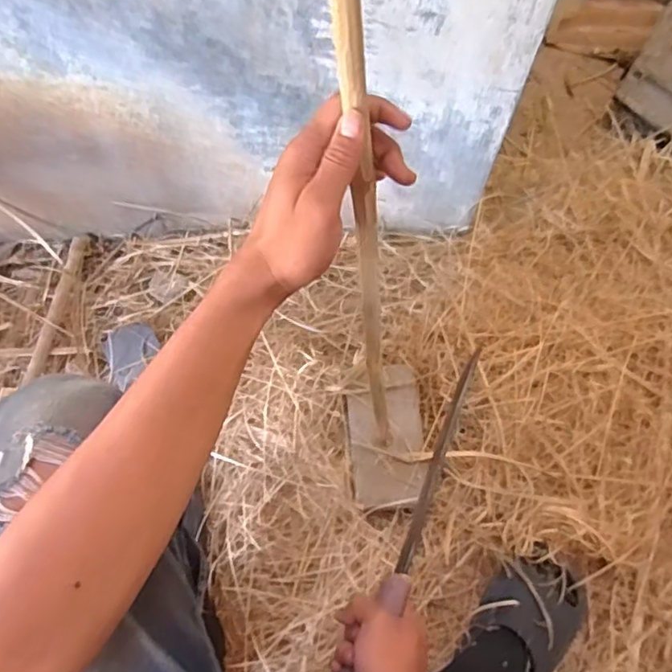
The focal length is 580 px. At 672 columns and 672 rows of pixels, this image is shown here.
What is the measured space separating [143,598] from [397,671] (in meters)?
0.226

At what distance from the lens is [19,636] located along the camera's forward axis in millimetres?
293

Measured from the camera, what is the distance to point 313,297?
96.8 cm

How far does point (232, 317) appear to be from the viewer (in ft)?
1.168

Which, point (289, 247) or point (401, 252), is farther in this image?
point (401, 252)

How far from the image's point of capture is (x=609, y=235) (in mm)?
1042

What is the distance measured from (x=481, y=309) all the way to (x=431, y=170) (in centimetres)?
23.3

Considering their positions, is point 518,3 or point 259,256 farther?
point 518,3

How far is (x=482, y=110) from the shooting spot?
77.9 centimetres

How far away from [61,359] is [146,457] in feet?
2.299

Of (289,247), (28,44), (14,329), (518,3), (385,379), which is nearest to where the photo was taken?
(289,247)

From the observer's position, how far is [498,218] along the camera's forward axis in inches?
41.56

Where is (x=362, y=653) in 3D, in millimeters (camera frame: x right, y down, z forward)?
(24, 275, 498)

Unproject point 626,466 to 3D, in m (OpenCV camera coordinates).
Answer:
(0.424, 0.190, 0.831)

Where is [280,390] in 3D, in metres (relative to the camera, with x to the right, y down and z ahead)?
(-0.082, 0.079, 0.846)

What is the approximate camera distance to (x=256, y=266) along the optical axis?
14.23 inches

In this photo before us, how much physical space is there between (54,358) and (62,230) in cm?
25.0

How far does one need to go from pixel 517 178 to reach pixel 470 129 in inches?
14.01

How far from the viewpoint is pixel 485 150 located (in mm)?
844

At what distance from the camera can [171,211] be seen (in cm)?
100.0

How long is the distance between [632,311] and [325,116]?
2.412 feet

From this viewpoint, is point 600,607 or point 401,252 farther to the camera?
point 401,252

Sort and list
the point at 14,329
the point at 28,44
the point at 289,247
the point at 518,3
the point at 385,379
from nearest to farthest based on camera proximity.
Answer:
the point at 289,247, the point at 518,3, the point at 28,44, the point at 385,379, the point at 14,329
